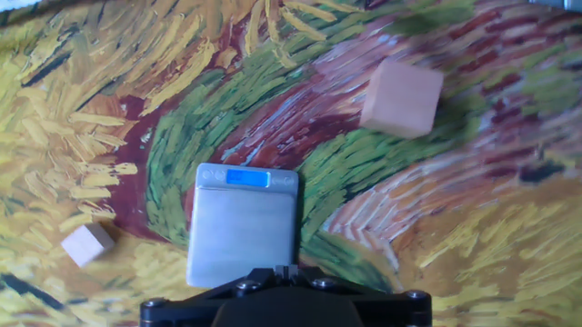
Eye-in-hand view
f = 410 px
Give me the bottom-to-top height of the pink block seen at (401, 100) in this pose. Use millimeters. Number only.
60
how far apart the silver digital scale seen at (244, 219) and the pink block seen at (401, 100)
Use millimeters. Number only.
195
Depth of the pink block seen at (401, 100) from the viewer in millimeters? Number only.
383
